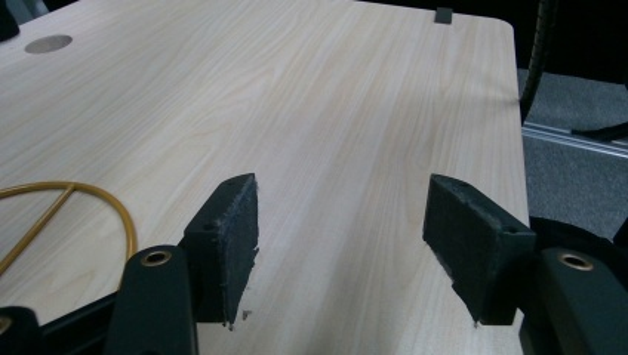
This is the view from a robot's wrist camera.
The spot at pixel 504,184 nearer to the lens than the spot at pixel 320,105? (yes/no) Yes.
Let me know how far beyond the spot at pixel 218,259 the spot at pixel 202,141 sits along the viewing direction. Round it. Looks like 19 cm.
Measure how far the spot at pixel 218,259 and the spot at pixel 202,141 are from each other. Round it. Close to 21 cm.
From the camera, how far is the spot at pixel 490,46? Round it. I'd say 37 cm.
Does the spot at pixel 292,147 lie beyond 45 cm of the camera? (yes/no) No.
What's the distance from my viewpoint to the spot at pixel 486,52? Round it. 36 cm from the camera.
